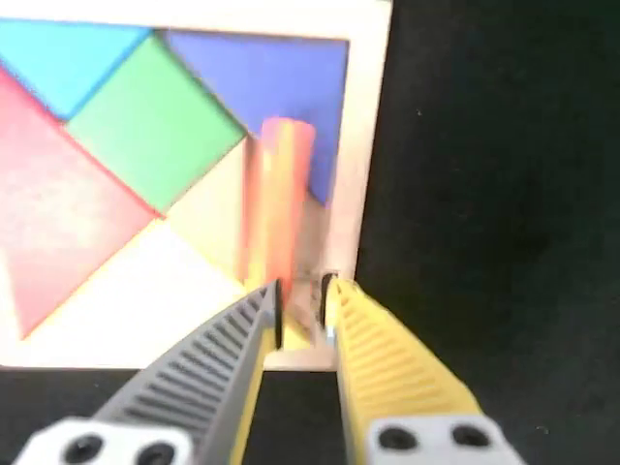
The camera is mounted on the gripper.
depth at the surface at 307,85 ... 12.0 cm
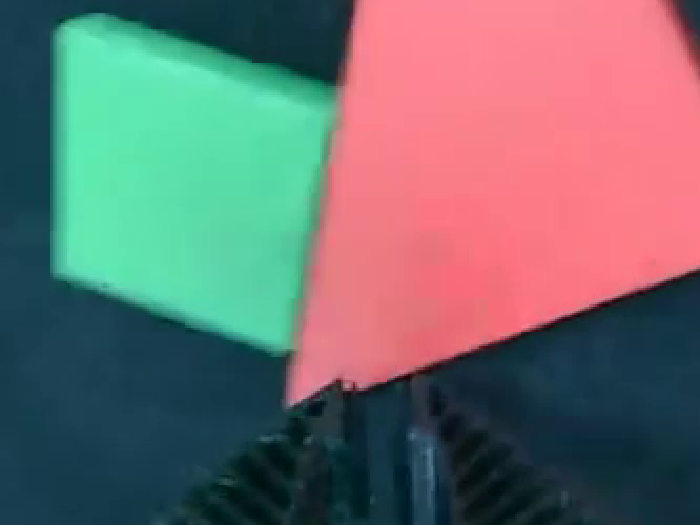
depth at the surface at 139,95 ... 12.0 cm
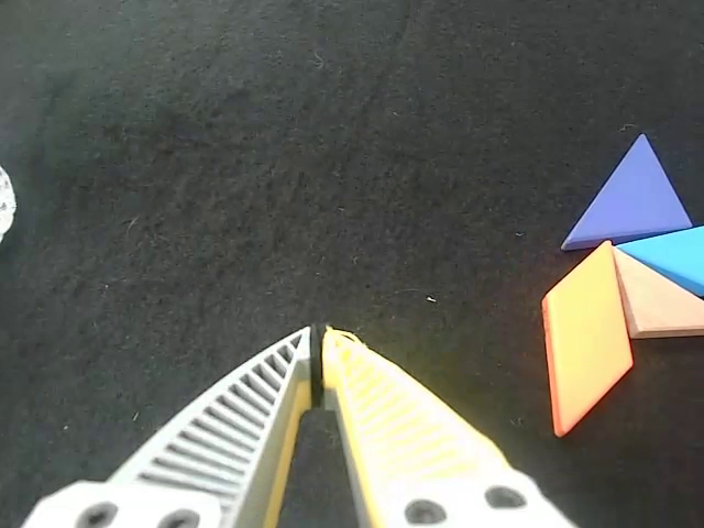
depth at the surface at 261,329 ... 18.5 cm
